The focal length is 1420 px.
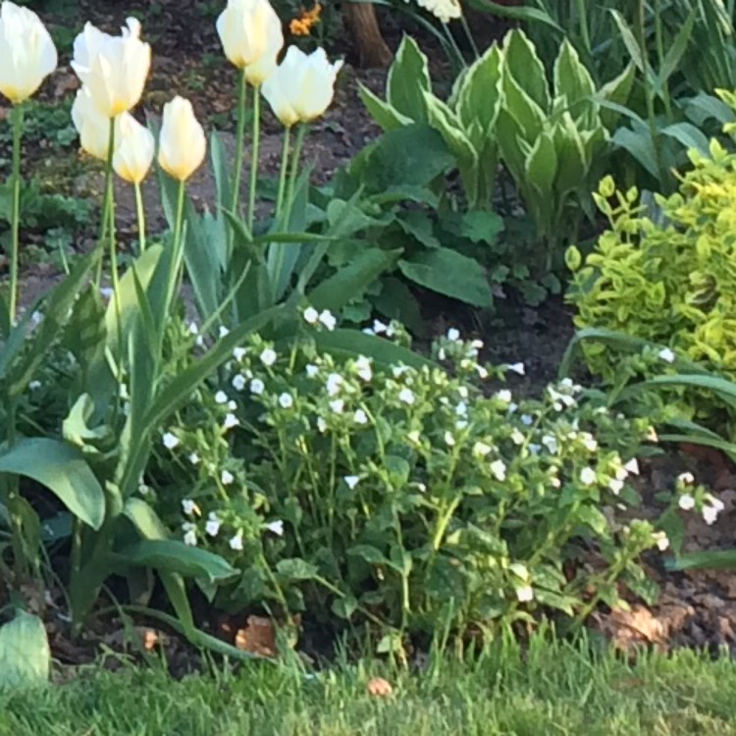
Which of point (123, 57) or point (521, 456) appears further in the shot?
point (521, 456)

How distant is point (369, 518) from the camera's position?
263 cm

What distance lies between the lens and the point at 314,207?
11.8 feet

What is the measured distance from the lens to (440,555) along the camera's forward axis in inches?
104

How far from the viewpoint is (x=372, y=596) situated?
265cm

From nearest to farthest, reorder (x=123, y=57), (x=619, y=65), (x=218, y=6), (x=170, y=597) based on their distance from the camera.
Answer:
(x=123, y=57), (x=170, y=597), (x=619, y=65), (x=218, y=6)

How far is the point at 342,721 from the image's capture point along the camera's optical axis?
2293 mm

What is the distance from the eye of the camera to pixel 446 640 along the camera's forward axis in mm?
2641

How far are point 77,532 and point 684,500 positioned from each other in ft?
3.68

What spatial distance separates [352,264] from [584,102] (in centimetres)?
100

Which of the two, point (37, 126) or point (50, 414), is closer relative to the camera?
point (50, 414)

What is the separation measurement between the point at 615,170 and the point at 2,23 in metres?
2.20

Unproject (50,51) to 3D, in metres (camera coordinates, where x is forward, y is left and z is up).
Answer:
(2.29, 0.51, 0.51)

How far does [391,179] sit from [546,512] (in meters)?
1.39

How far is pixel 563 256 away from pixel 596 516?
4.98 ft

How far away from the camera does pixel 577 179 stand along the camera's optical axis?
3832mm

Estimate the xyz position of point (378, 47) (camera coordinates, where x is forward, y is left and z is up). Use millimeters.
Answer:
(5621, -41, 1272)

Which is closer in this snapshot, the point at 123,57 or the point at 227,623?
the point at 123,57

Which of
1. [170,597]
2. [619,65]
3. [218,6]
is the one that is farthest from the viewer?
[218,6]

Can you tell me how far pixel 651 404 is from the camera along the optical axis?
287 cm

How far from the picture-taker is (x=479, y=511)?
8.62ft

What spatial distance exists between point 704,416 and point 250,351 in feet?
3.55

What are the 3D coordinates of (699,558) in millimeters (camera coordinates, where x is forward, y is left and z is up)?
(2852, -667, -384)
